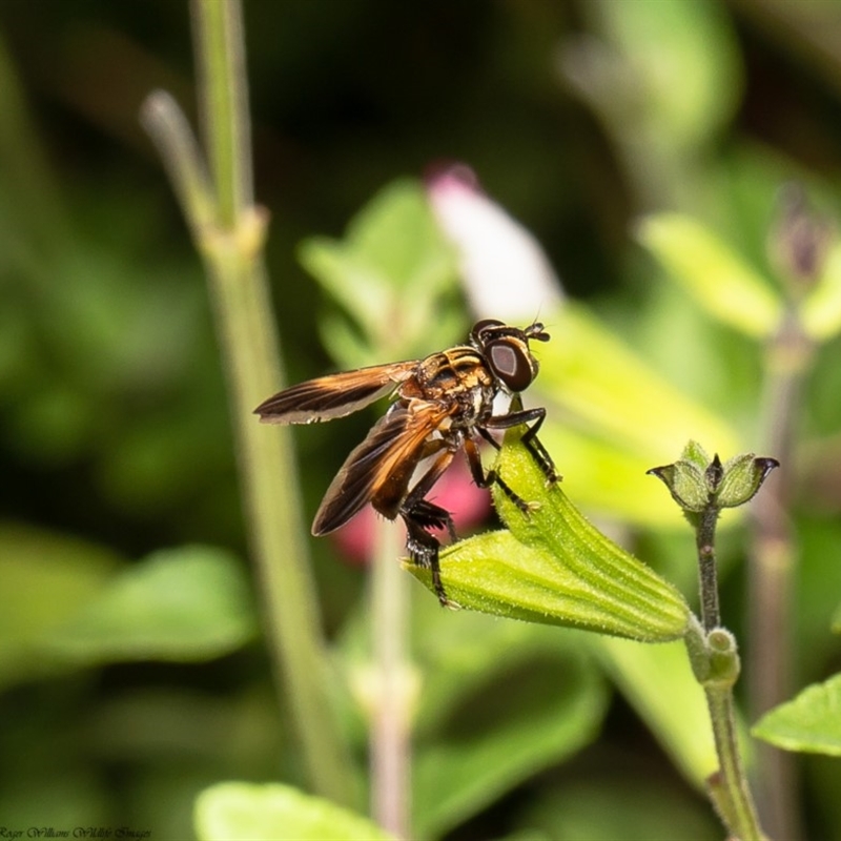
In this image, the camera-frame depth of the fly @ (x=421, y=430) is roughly 8.8 centimeters.
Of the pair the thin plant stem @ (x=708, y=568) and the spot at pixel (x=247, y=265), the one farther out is the spot at pixel (x=247, y=265).
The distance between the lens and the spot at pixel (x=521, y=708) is 11.4 centimeters.
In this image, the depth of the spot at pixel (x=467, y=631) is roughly 11.4 centimeters.
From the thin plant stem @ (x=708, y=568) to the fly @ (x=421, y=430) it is 2.2 centimeters.
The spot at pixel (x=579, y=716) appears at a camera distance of 10.7 centimeters.
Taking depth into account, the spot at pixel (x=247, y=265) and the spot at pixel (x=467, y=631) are 2.7 centimeters apart.
